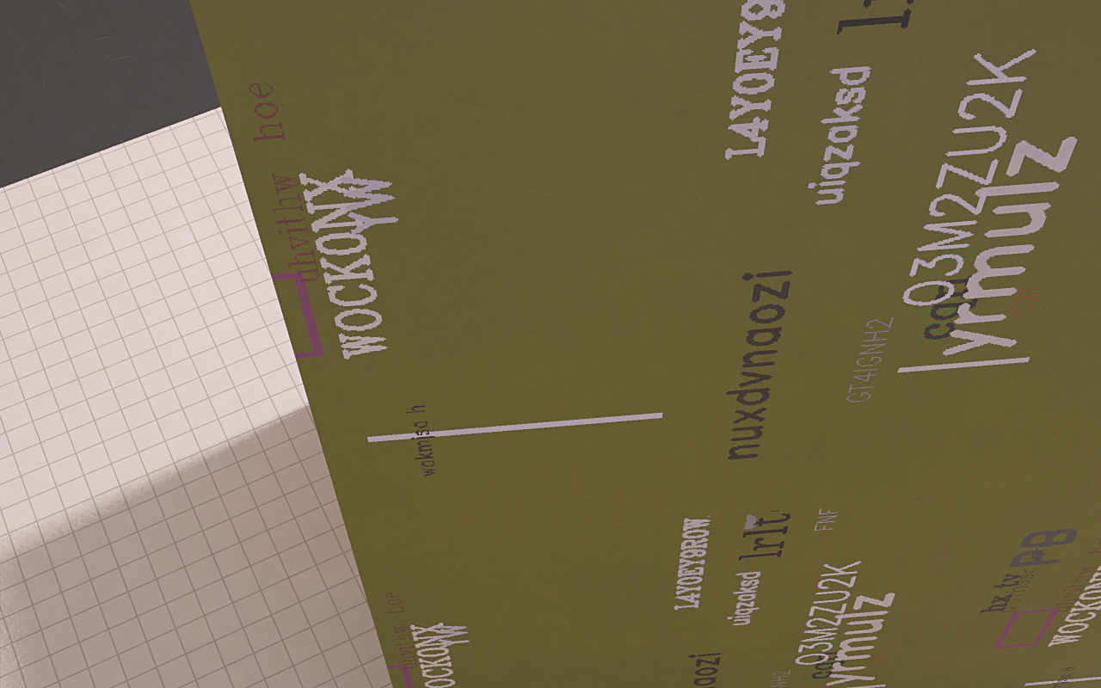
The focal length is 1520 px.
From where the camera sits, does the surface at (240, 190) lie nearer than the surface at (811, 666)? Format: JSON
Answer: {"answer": false}
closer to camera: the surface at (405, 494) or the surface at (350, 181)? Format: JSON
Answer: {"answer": "surface at (350, 181)"}
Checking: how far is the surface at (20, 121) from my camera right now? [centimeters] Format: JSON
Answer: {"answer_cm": 149.5}
